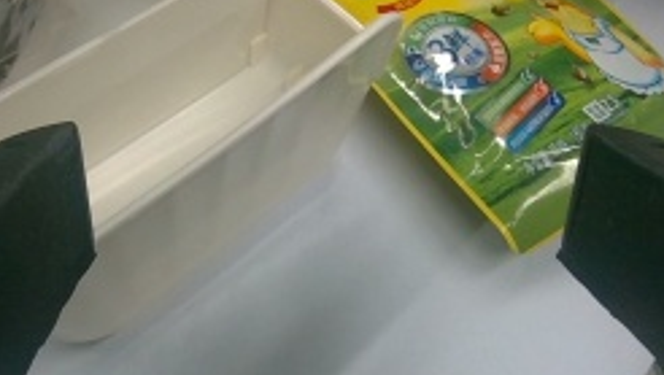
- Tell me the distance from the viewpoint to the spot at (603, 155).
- 9.2 cm.
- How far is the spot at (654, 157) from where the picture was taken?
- 8.7 cm.
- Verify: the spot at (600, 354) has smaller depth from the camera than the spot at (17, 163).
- No.
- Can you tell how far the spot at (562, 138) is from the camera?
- 22.6 cm.
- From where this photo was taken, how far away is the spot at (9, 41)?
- 16.0 cm.
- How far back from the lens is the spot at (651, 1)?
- 31.1 cm.
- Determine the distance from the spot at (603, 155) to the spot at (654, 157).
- 0.7 cm.
